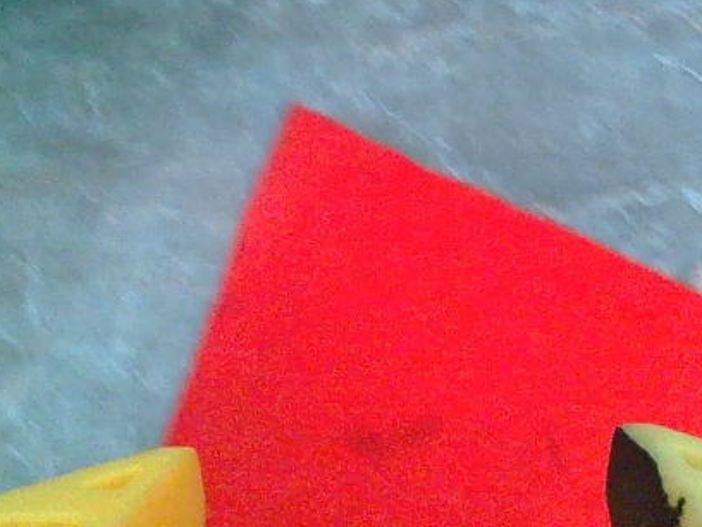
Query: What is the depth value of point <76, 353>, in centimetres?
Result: 22.2 cm
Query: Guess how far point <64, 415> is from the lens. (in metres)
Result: 0.220 m
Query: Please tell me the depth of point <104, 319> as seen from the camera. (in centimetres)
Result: 22.3 cm
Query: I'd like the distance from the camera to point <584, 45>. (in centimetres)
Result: 24.2 cm
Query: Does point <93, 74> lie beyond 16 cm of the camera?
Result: yes
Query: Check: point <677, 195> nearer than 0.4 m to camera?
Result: yes
